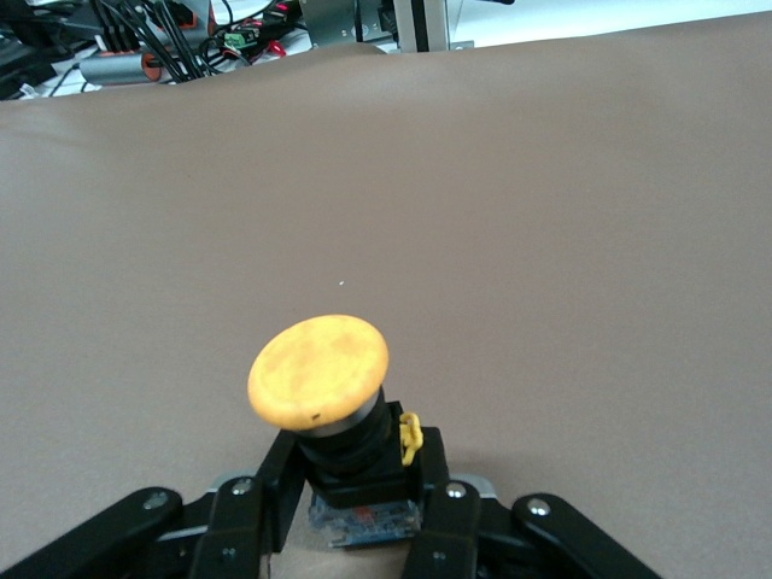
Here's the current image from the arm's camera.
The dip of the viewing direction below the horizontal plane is 46°.
